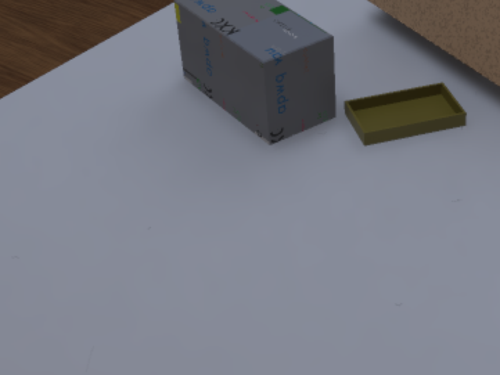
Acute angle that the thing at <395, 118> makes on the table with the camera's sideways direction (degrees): 14
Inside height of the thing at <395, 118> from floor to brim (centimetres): 0.8
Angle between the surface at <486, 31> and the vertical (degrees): 21
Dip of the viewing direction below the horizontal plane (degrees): 36
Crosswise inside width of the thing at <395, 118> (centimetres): 3.7
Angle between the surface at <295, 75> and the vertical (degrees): 0
